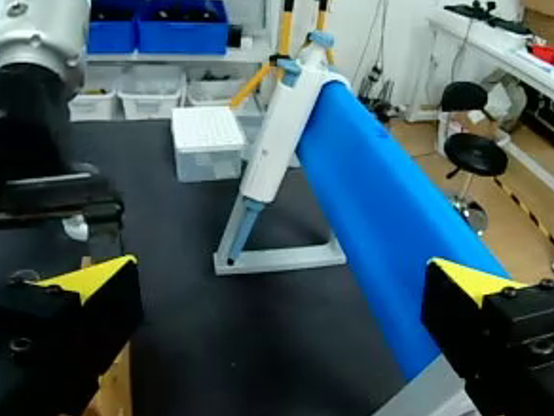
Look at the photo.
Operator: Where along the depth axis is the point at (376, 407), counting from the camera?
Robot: roughly 35.5 cm
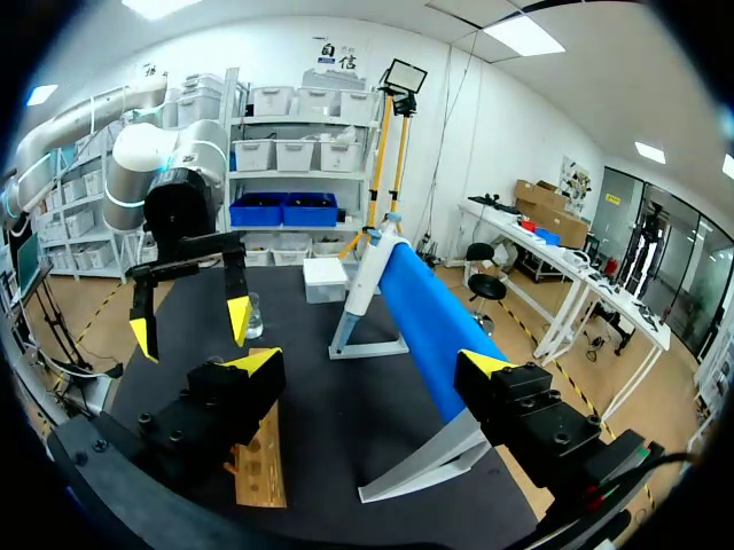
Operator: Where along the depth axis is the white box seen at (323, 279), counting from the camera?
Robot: roughly 59.3 cm
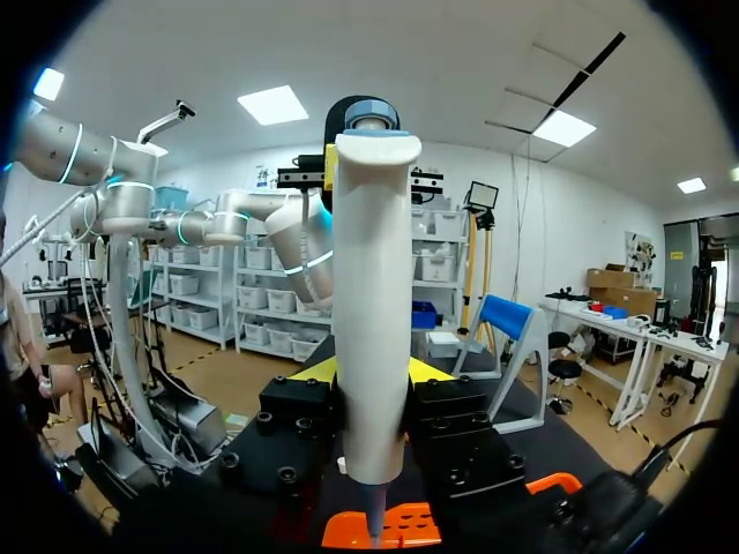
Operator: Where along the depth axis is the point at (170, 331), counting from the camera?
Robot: roughly 246.7 cm
